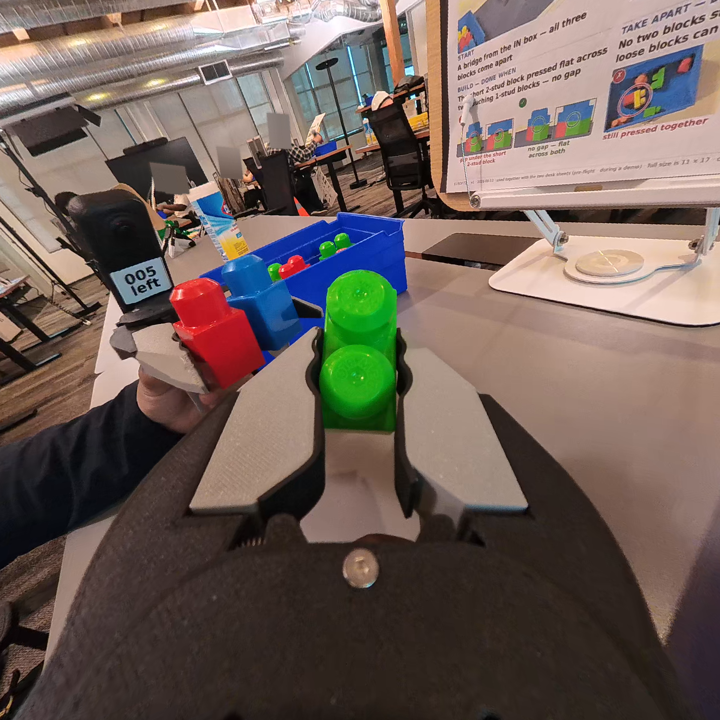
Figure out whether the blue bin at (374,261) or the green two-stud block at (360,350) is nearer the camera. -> the green two-stud block
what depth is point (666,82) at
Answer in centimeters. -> about 20.0 cm
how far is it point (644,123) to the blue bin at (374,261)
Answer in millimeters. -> about 272 mm
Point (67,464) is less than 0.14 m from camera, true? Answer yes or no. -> no
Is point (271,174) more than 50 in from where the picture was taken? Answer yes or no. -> yes
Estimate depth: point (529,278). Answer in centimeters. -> about 39.2 cm
